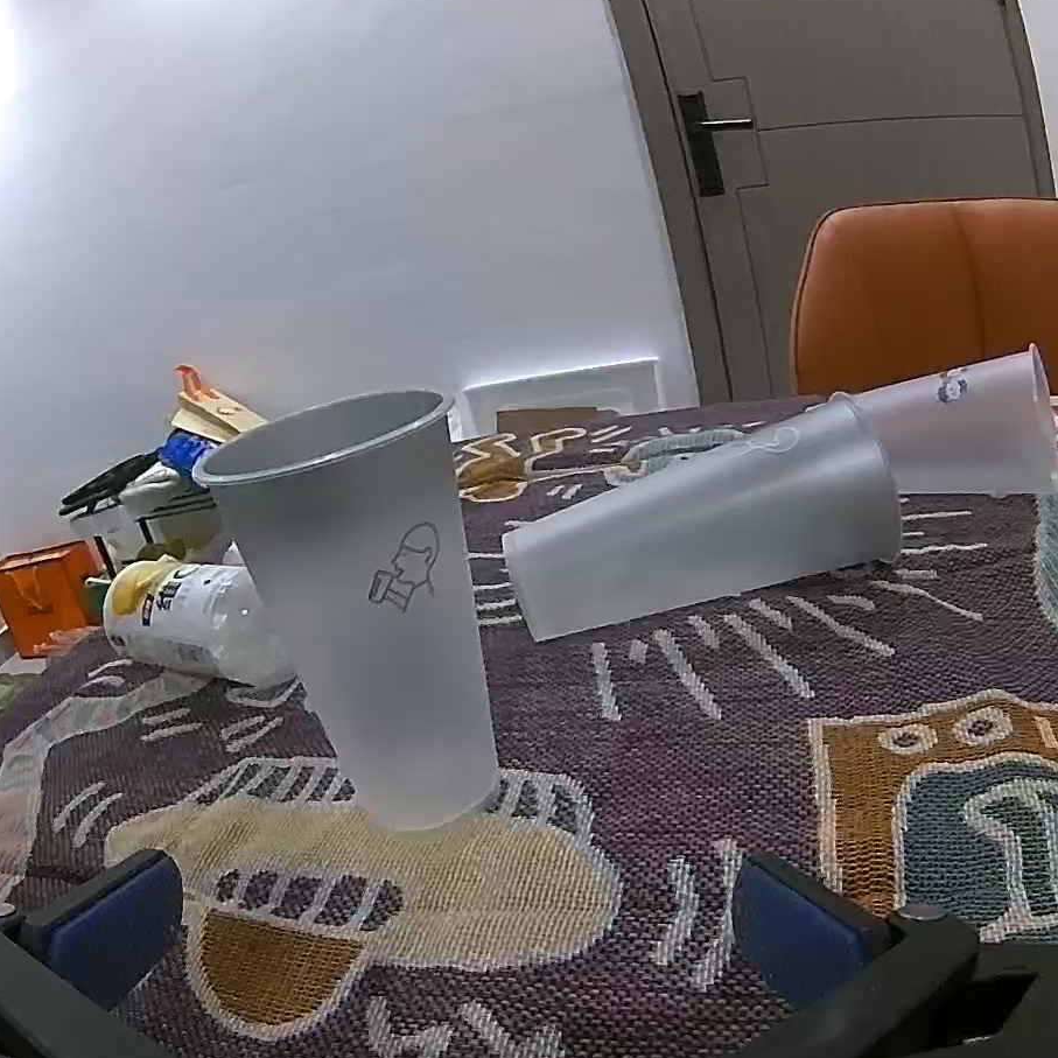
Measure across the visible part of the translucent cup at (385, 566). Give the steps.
Real size ≈ 15.2 cm
Edge pixels: (307, 411), (495, 784)
Apparent size = √((495 - 307)² + (784 - 411)²) = 418 px
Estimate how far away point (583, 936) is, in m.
0.255
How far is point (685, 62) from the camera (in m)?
1.454
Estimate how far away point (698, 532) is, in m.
0.391
